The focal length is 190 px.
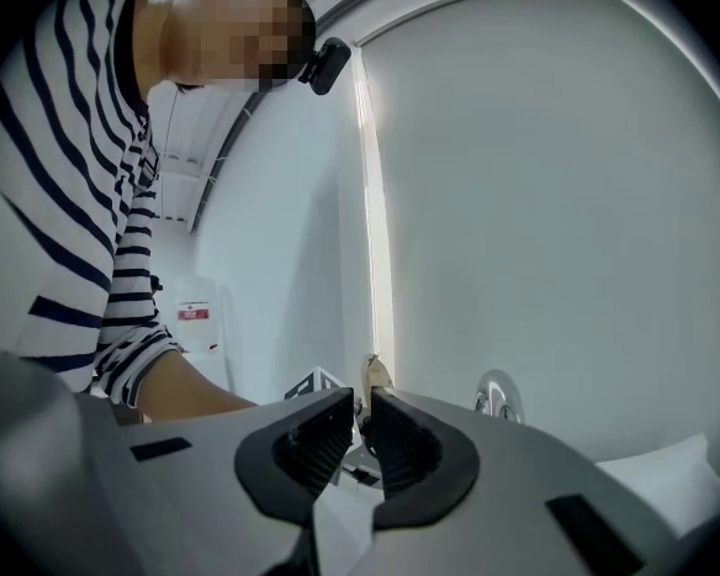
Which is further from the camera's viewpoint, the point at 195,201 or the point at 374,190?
the point at 195,201

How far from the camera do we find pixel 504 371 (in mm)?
319

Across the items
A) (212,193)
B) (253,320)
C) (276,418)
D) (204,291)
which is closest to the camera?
(276,418)

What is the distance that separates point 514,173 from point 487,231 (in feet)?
0.518

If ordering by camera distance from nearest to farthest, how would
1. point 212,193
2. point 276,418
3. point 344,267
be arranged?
point 276,418 → point 344,267 → point 212,193

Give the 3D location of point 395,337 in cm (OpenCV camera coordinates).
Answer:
(9.4, 13.2, 48.4)

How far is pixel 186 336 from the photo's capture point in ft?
2.559

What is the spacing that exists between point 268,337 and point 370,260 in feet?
1.473

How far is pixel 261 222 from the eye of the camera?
2.191ft

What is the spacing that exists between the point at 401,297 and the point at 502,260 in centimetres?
25.3

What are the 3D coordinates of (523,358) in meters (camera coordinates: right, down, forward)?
(0.341, 0.144, 0.301)

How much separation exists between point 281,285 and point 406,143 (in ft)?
1.877

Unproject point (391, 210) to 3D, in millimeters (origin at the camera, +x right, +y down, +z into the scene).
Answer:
(89, -219, 501)

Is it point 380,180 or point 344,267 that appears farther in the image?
point 380,180

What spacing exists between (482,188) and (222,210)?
5.462 ft

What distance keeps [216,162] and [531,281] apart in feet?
8.580

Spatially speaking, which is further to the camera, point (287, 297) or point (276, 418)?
point (287, 297)

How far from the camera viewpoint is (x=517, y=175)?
309mm

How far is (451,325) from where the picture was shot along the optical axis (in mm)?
397

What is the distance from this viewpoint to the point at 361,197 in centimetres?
46.4

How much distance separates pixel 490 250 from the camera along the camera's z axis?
1.155 feet

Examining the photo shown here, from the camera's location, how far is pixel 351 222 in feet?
1.396

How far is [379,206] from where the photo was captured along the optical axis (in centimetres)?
51.0
